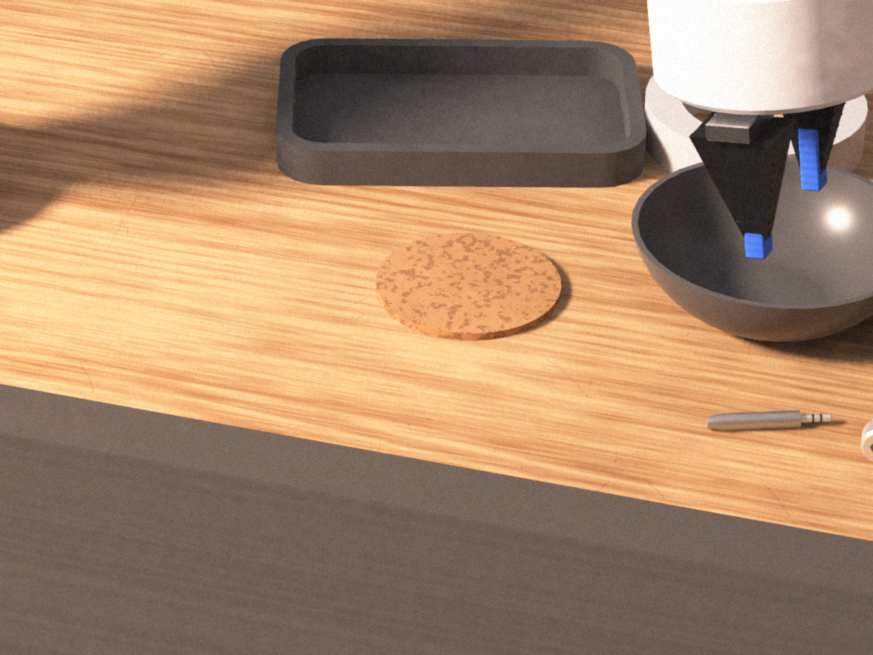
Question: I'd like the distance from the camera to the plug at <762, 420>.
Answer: 116 cm

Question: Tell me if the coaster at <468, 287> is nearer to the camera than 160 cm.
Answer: yes

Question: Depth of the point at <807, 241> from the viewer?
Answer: 127 cm

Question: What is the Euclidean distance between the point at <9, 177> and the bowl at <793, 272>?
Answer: 38 cm

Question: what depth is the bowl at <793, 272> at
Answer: 126 cm

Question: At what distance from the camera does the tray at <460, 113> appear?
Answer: 138 cm

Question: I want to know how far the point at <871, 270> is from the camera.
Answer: 125 cm

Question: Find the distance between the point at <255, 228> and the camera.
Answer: 129 cm

